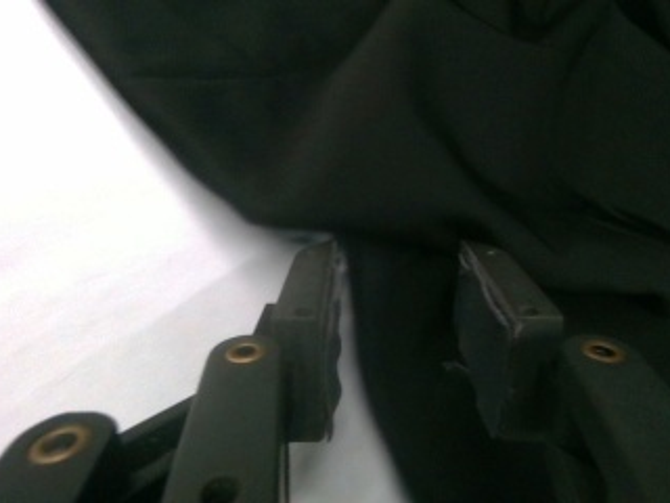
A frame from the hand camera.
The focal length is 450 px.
viewer distance to pixel (68,302) - 4.2 inches
pixel (421,59) rearward offset from pixel (432,286) - 1.4 inches
Distance (pixel (547,344), pixel (637,256)) - 2.9 inches
